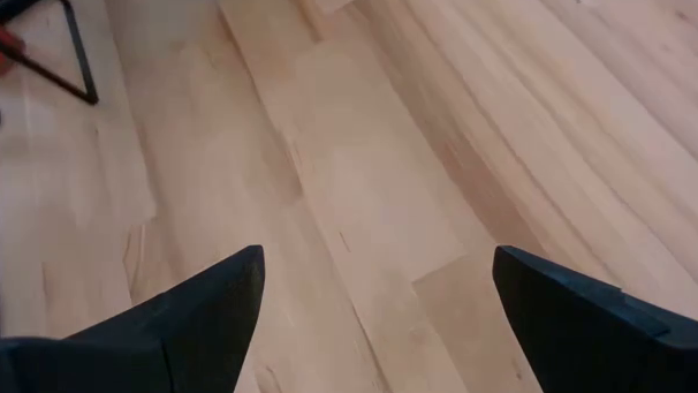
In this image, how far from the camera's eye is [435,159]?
0.299 m

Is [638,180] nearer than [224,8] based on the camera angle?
Yes

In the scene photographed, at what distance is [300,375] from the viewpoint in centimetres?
27.6

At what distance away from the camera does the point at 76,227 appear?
37.9 cm

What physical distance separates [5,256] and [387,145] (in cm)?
41.9

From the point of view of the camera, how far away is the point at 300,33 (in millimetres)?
377

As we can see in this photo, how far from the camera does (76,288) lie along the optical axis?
0.355 metres

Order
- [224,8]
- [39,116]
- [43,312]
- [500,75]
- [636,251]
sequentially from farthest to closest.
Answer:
[39,116] > [224,8] > [43,312] > [500,75] > [636,251]

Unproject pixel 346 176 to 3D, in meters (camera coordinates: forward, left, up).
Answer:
(0.315, 0.002, 0.016)

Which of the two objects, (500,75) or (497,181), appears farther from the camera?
(500,75)

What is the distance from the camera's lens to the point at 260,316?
0.298 meters

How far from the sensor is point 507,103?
0.978 ft

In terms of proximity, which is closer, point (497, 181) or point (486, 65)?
point (497, 181)

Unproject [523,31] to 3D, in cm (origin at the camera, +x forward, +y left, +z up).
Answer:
(31.4, -14.8, 14.0)

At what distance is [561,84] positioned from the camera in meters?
0.291

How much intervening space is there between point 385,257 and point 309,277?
0.206ft

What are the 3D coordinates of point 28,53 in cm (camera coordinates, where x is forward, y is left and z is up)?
(49.2, 42.6, 19.0)

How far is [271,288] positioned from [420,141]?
0.172 metres

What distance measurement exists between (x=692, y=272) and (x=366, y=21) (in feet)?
1.056

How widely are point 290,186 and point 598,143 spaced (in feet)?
0.794

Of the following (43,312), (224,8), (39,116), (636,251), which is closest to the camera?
(636,251)

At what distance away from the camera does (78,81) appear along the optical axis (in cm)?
44.7

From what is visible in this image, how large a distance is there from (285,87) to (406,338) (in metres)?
0.250
